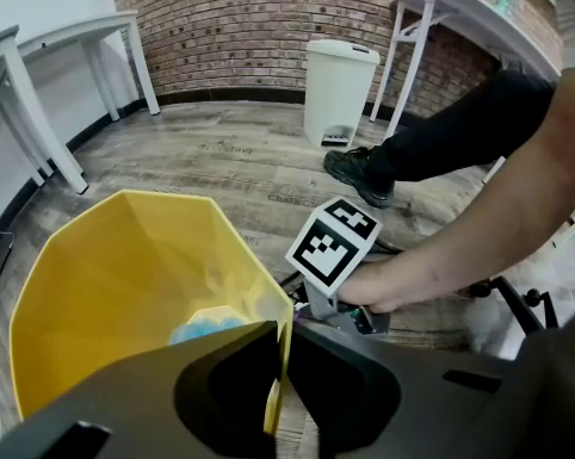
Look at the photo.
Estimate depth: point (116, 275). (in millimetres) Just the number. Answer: 131
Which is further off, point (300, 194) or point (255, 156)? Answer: point (255, 156)
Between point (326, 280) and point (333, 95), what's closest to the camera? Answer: point (326, 280)
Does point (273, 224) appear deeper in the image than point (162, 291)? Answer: yes
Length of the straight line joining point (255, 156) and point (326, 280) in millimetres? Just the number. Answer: 619
